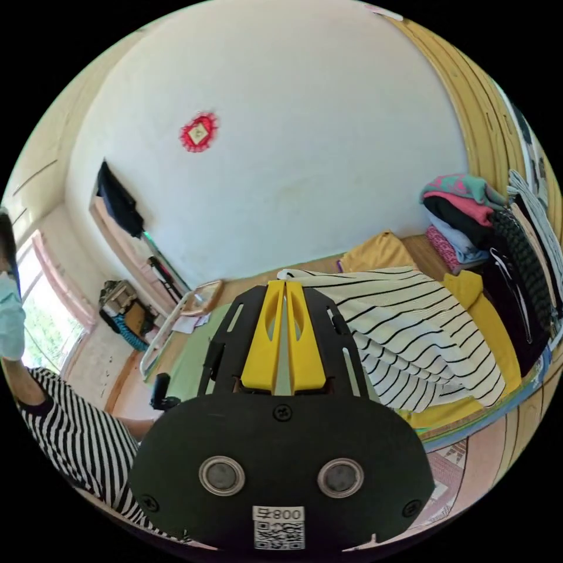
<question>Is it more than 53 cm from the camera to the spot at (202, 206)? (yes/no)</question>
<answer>yes</answer>
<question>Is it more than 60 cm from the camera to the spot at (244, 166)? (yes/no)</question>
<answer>yes</answer>
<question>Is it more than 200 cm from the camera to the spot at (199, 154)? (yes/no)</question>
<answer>no</answer>
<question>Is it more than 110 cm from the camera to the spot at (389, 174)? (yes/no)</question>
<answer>no</answer>
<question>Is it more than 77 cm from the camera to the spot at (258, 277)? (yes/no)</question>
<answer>yes</answer>
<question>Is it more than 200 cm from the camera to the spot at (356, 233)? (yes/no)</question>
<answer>no</answer>
